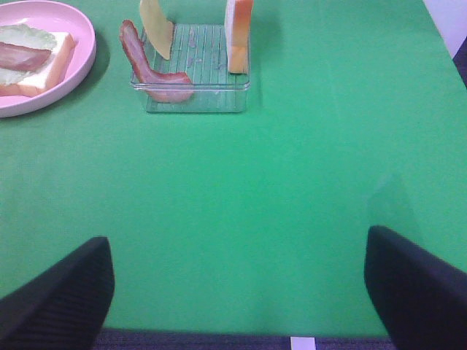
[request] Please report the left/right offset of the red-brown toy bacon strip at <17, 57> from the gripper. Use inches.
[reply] Around 10.1 in to the left.
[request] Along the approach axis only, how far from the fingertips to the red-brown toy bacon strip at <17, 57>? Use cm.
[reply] About 36.9 cm along the axis.
